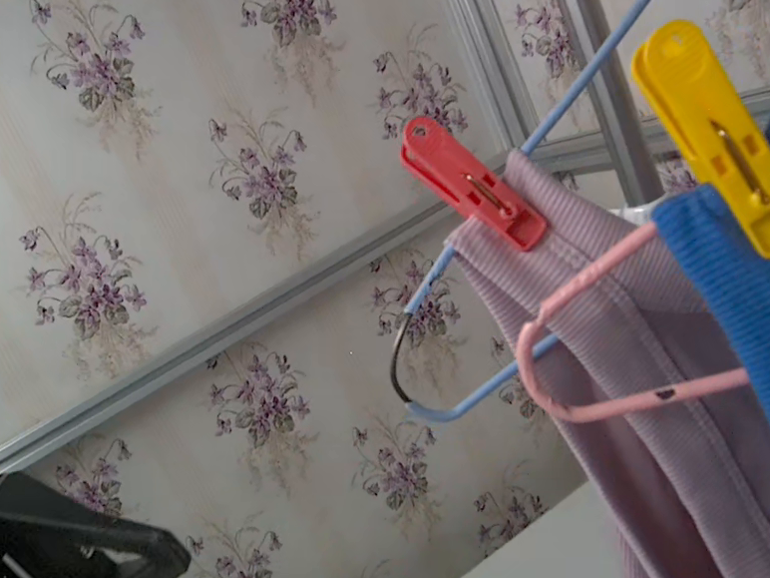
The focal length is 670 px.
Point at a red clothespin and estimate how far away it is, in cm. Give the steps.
Position in the image: (435, 156)
Opposite edges: (404, 129), (534, 244)
Span in the image = sqrt((534 - 404)^2 + (244 - 129)^2) = 174 px
Actual span ≈ 5.6 cm
Depth = focal length * actual span / span in the image = 670 * 5.6 / 174 = 21.6 cm
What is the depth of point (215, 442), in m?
0.796
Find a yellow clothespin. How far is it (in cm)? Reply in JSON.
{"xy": [681, 77], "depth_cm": 15.3}
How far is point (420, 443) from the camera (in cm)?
87.7
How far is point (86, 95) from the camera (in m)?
0.725
